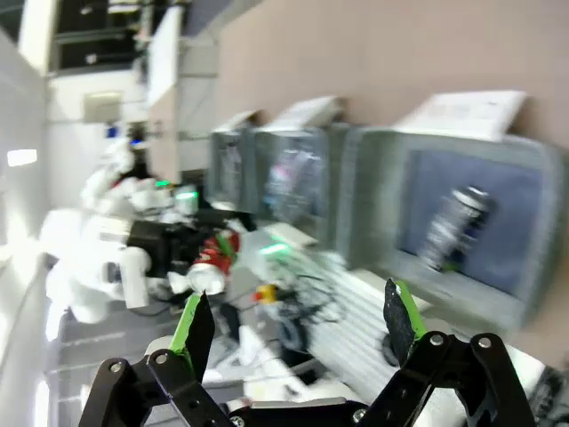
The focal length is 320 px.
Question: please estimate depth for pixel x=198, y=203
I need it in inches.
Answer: 77.1 in

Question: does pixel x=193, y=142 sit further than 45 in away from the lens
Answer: Yes

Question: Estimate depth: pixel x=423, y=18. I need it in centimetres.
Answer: 38.3 cm

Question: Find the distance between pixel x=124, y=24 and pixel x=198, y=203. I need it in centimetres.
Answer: 452.8 cm

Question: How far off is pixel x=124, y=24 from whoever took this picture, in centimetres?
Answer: 430.1 cm

